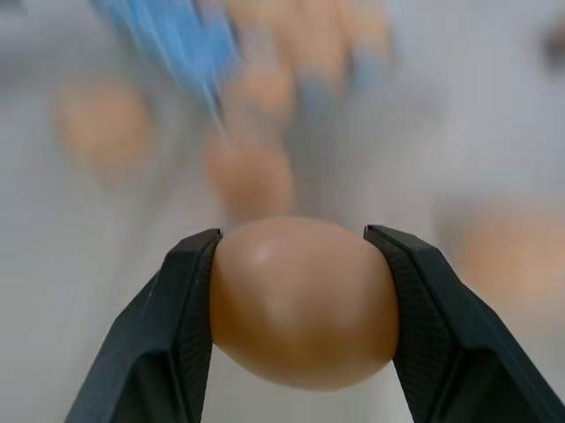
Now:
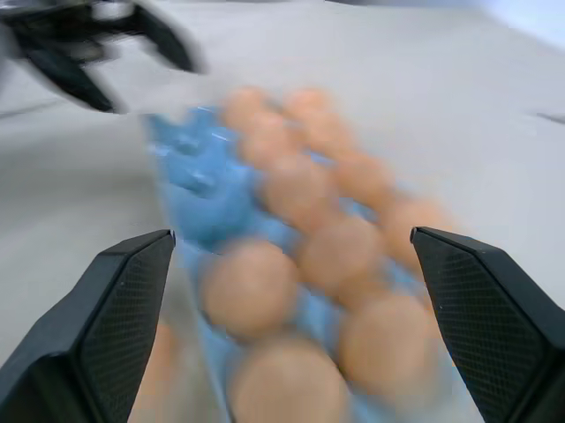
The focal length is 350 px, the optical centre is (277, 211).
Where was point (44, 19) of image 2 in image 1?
out of view
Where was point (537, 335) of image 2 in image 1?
on the gripper
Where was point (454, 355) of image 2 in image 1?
on the gripper
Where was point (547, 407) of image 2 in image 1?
on the gripper
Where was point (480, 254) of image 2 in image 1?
on the gripper
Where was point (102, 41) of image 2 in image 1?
out of view
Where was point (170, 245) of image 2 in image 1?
on the gripper
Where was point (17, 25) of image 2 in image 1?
out of view
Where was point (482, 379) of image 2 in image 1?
on the gripper
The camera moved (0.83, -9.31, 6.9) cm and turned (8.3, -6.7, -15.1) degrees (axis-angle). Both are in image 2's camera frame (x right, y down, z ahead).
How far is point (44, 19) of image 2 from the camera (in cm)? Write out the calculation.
Same point in image 1: out of view, so can't triangulate
Depth ≈ 20.3 cm
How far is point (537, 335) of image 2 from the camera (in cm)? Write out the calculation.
Same point in image 1: it moves with the camera, so can't triangulate
Depth ≈ 5.6 cm
